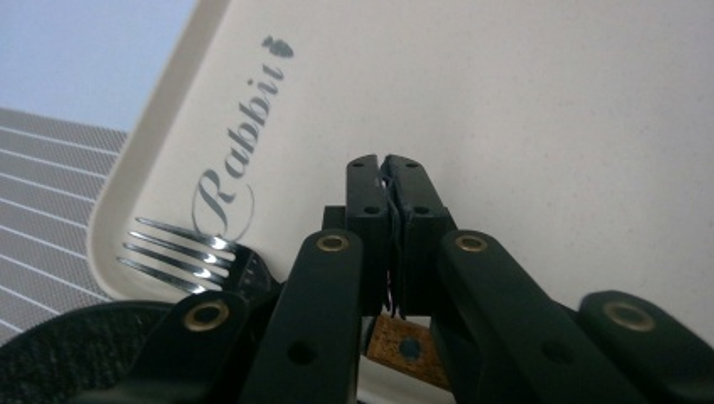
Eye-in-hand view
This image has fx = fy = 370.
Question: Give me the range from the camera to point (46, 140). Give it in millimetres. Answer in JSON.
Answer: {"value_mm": 201}

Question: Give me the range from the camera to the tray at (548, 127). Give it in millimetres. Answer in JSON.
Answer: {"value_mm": 128}

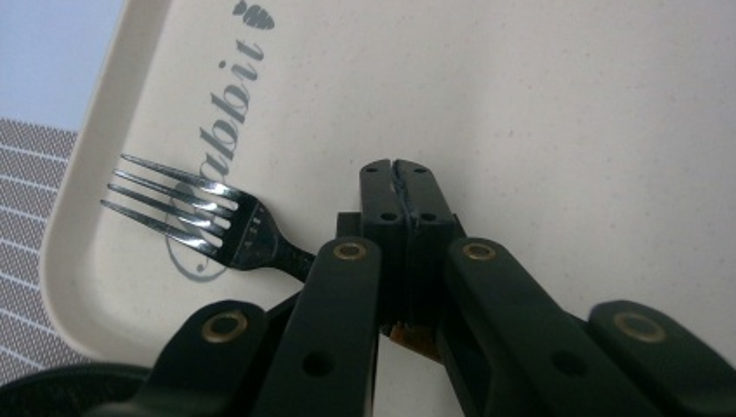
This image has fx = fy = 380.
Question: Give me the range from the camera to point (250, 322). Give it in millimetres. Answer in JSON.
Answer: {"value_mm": 62}

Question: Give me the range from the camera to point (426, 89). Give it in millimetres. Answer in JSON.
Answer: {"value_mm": 117}

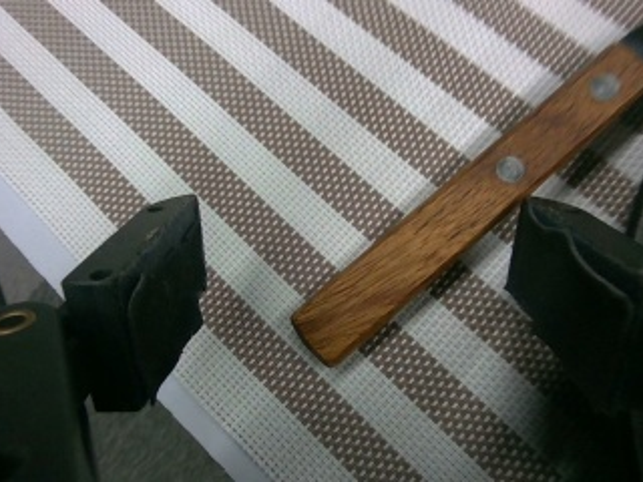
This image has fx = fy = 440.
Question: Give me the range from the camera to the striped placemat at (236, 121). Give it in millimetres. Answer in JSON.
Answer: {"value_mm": 125}

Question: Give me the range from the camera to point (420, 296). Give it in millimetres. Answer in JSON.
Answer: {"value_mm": 109}

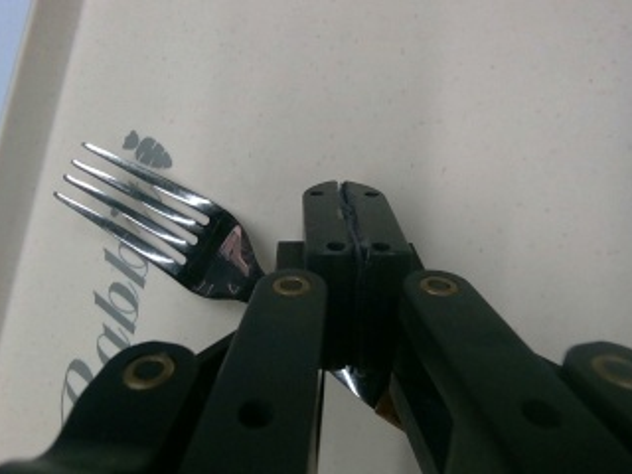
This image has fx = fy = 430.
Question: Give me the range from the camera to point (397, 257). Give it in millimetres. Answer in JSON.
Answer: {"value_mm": 81}

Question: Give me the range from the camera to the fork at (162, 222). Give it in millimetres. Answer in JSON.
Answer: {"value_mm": 128}

